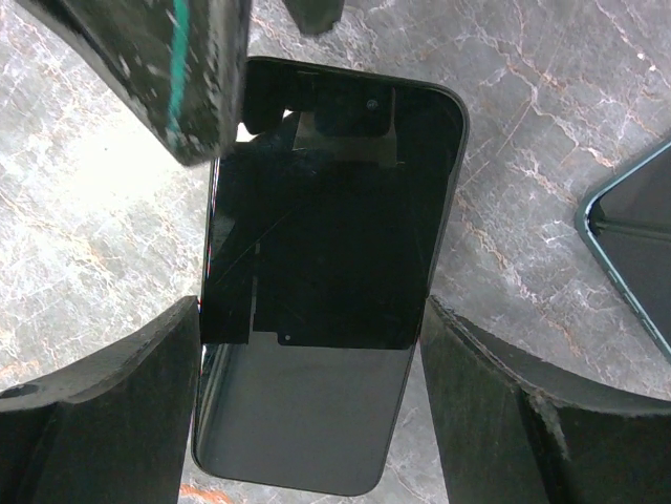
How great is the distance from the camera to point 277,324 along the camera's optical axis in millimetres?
144

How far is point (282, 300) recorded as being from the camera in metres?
0.14

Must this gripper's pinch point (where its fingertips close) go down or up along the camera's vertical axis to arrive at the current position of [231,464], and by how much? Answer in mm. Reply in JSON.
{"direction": "down", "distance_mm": 60}

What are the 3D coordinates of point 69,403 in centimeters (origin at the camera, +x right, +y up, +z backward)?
(-3.9, -2.2, -6.4)

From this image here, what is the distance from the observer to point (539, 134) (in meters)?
0.19

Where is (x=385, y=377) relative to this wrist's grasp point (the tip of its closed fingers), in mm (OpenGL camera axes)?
(24, -25, -3)

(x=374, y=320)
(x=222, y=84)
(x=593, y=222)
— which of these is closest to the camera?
(x=222, y=84)

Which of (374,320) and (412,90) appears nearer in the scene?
(412,90)

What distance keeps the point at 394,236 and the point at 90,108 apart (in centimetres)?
14.9

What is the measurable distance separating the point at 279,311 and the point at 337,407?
4.1cm

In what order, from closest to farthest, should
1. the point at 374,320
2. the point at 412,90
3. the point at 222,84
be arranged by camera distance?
the point at 222,84, the point at 412,90, the point at 374,320

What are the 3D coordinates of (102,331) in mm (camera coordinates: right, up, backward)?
(-107, -36, -203)

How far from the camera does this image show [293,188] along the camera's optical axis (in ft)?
0.43

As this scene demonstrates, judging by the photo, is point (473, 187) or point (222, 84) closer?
point (222, 84)

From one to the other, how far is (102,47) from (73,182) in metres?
0.14

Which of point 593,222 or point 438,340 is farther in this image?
point 593,222

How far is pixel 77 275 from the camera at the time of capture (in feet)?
0.66

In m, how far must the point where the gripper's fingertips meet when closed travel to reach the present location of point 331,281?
0.01

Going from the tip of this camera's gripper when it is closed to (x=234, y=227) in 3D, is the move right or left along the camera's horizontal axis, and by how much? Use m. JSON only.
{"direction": "left", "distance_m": 0.023}

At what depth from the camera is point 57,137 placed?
0.20m

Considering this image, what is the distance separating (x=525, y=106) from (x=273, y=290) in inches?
5.25

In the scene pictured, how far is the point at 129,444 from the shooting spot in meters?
0.08

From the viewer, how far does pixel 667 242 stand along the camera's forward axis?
0.19m

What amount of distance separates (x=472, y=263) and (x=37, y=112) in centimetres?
20.2

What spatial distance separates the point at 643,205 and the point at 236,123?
0.575 ft

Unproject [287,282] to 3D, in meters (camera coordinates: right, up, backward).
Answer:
(-0.015, -0.010, -0.141)

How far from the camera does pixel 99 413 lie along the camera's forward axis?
2.85 inches
